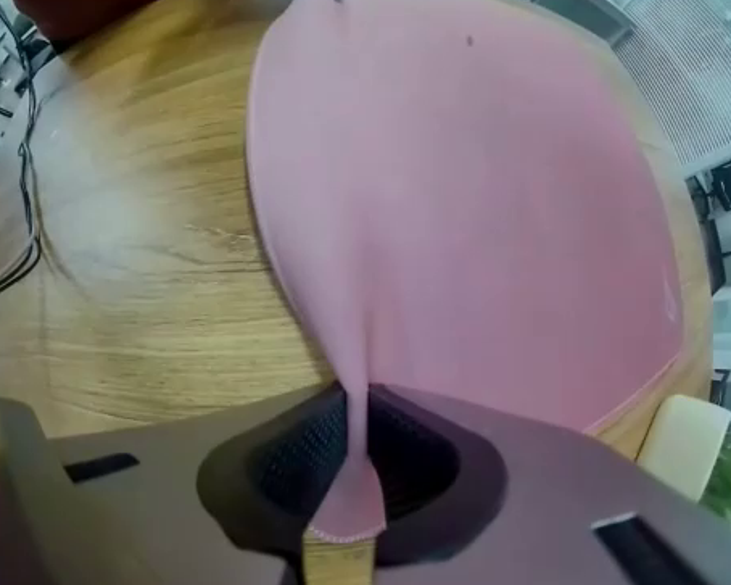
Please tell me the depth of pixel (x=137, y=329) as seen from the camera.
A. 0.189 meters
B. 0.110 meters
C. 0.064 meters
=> B.
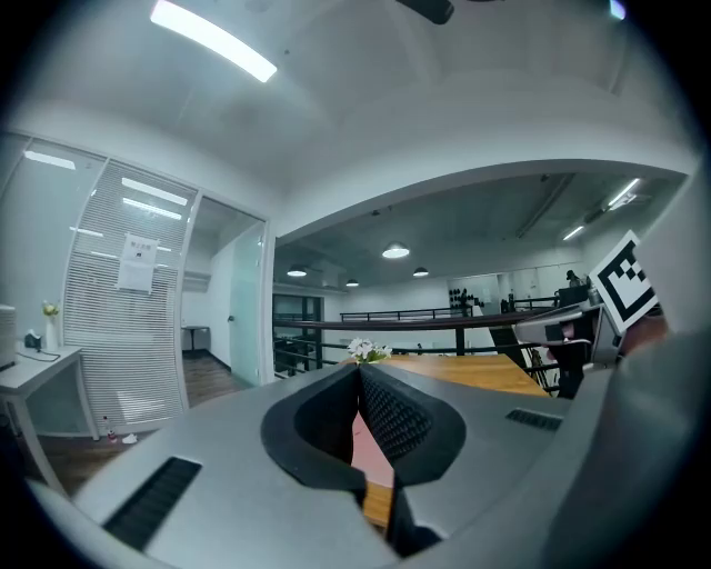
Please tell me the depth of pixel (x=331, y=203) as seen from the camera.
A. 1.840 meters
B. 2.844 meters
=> A.
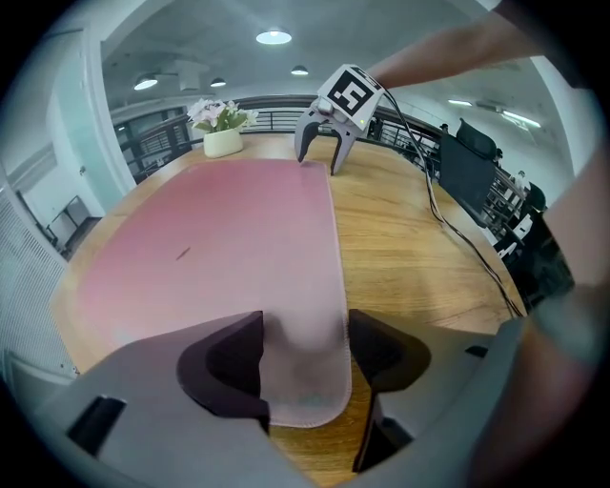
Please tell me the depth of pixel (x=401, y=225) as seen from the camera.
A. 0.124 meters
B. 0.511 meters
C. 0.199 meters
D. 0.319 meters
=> C.
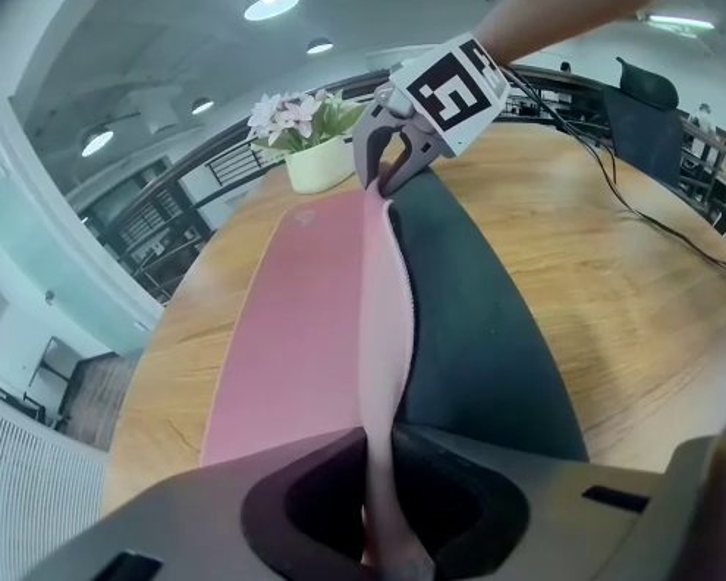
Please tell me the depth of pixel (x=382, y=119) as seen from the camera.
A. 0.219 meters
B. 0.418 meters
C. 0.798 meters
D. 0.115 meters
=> A.
